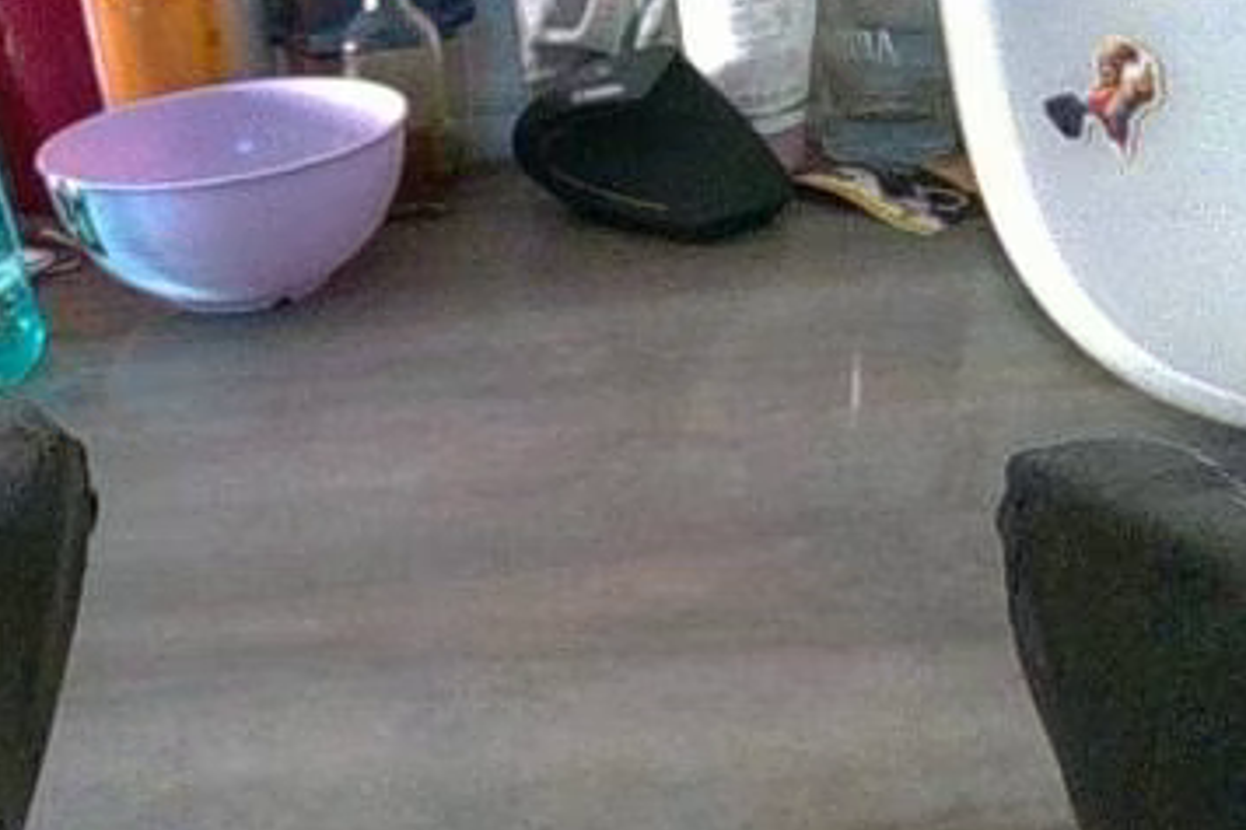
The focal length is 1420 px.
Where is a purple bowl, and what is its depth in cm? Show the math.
Position in the image: (225, 201)
Edge pixels: (68, 225), (396, 170)
Apparent size = sqrt((396 - 68)**2 + (225 - 170)**2) = 333 px
Real size ~ 11.7 cm
Distance from the camera = focal length * real size / apparent size = 1420 * 11.7 / 333 = 49.9 cm
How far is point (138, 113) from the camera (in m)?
0.565
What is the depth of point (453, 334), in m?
0.485
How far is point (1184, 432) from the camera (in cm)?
36.8
